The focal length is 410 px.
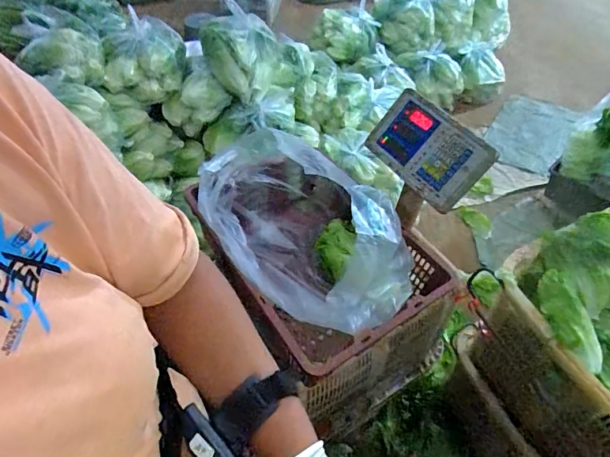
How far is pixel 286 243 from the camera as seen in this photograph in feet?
2.930

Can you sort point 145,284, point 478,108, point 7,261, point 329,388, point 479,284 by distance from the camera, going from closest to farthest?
point 7,261, point 145,284, point 329,388, point 479,284, point 478,108

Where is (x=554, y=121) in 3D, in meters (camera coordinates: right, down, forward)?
(1.285, -0.553, 2.093)

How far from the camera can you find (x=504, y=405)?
964mm

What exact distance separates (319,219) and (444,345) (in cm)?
62.0

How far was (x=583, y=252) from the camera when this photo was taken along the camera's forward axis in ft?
2.685

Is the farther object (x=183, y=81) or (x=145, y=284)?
(x=183, y=81)

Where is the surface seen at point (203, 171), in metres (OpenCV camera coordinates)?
(-0.181, -0.103, 0.729)

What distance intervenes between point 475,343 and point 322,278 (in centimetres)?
47.5

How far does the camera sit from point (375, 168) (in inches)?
61.35

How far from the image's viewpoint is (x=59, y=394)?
207mm

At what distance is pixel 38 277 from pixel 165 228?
0.411ft

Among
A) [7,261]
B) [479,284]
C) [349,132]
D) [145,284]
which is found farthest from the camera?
[349,132]

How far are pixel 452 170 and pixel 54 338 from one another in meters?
0.698

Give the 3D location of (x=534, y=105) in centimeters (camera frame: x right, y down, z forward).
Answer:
(125.2, -67.1, 221.8)

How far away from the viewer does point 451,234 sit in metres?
1.777

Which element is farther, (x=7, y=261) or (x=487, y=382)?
(x=487, y=382)

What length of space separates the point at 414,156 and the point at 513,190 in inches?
53.10

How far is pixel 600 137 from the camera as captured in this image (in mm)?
1532

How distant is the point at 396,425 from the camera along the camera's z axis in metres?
1.224

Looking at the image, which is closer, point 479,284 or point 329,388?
point 329,388

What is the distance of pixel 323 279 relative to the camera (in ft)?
2.769

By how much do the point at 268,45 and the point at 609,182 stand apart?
4.381 feet
